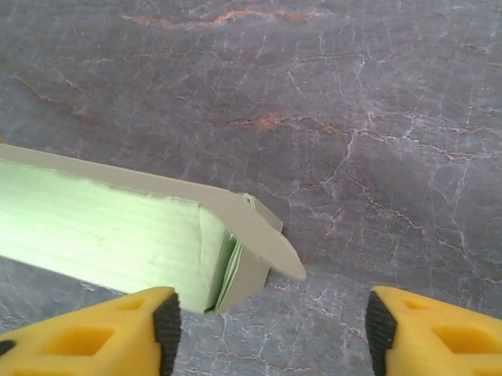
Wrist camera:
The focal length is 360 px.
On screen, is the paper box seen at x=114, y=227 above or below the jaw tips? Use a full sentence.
The paper box seen at x=114, y=227 appears above the jaw tips in the image.
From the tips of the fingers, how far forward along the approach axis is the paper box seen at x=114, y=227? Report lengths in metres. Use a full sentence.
The along-axis distance from the fingertips to the paper box seen at x=114, y=227 works out to 0.031 metres.
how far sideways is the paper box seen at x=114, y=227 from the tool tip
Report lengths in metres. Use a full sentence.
The left/right gap between the gripper fingers and the paper box seen at x=114, y=227 measures 0.054 metres left.
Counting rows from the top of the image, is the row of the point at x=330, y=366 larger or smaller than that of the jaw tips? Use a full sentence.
The row number is larger for the point at x=330, y=366.
